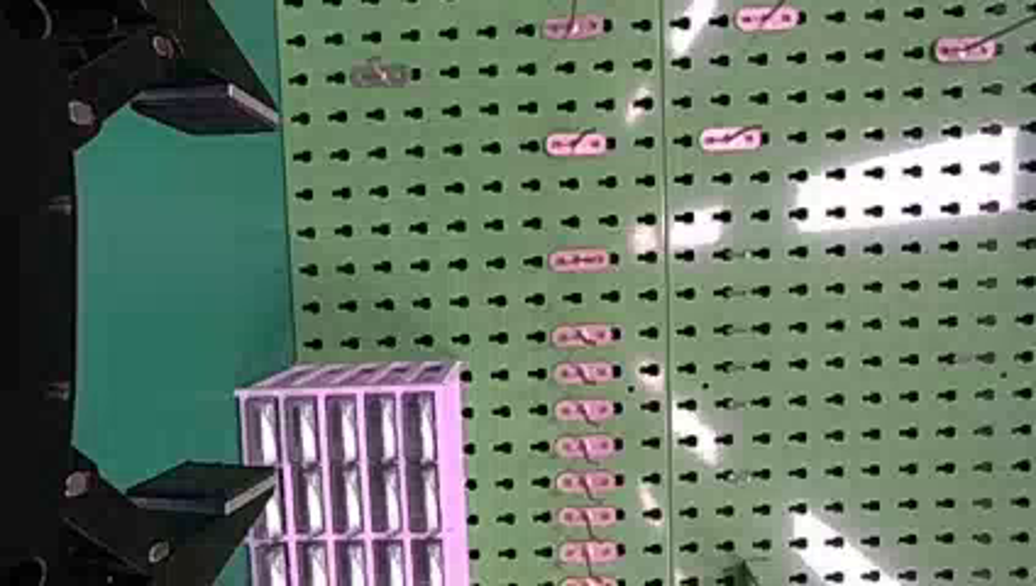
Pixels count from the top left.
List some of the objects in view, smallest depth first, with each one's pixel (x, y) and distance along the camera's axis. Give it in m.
- pink pegboard hook: [949, 50]; 0.668 m
- pink pegboard hook: [582, 25]; 0.674 m
- pink pegboard hook: [580, 142]; 0.677 m
- pink pegboard hook: [717, 140]; 0.679 m
- green pegboard: [726, 303]; 0.693 m
- pink pegboard hook: [568, 260]; 0.693 m
- pink pegboard hook: [568, 335]; 0.699 m
- pink pegboard hook: [568, 372]; 0.702 m
- pink pegboard hook: [568, 411]; 0.707 m
- pink pegboard hook: [590, 448]; 0.707 m
- pink pegboard hook: [594, 484]; 0.710 m
- pink pegboard hook: [599, 553]; 0.716 m
- pink pegboard hook: [568, 516]; 0.718 m

